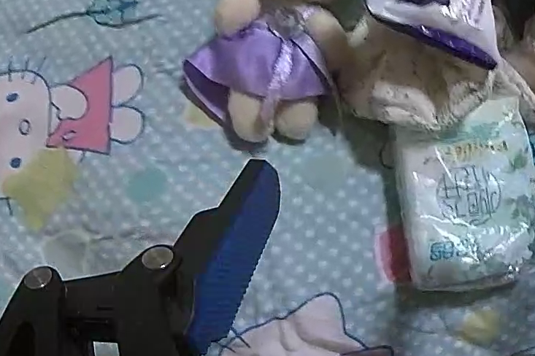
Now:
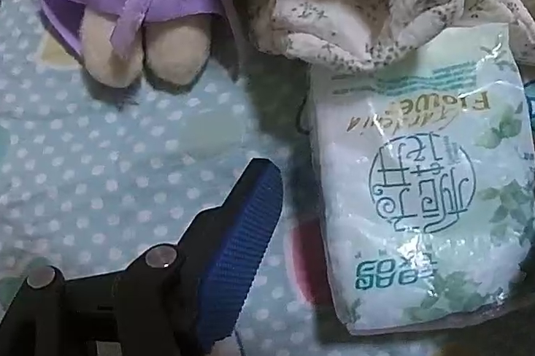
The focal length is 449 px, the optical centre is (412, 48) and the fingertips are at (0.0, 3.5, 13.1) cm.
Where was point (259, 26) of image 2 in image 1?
[355, 99]
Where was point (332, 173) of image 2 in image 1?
[414, 190]
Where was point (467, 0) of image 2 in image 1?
[493, 85]
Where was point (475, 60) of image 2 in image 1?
[498, 121]
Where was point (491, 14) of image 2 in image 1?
[506, 91]
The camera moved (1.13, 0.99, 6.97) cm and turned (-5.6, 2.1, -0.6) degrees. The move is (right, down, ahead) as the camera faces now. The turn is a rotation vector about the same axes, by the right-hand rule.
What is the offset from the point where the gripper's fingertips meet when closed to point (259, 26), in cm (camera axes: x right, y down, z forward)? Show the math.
Same point in image 1: (355, 99)
Lens distortion: too large to triangulate
Estimated depth ≈ 11.2 cm
Right of the camera ≈ -4.0 cm
Down from the camera ≈ -0.6 cm
Offset = (right, down, depth) − fingertips = (-4.0, -0.6, 11.2) − (0.0, 3.5, 13.1) = (-4.0, -4.1, -1.9) cm
Between the fingers? no
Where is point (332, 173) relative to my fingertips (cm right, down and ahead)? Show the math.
Same point in image 1: (414, 190)
Lens distortion: small
Without the rotation = (414, 190) rotated by (5.6, -2.1, 0.6) degrees = (396, 143)
Parallax in x = 396 − 332 = 64 px
Pixels from centre = 396 − 412 = -16 px
Depth = (focal length × move right − pixels from centre × move ahead) / parallax = (449 × 1.13 − (-16) × 6.97) / 64 = (507.37 − (-111.52)) / 64 = 618.89 / 64 = 9.7 cm
Right of the camera = (x − centre x) × depth / focal length = (332 − 412) × 9.7 / 449 = -1.7 cm
Down from the camera = (y − centre y) × depth / focal length = (173 − 48) × 9.7 / 449 = 2.7 cm
Offset = (right, down, depth) − fingertips = (-1.7, 2.7, 9.7) − (0.0, 3.5, 13.1) = (-1.7, -0.8, -3.4) cm
Between the fingers? maybe
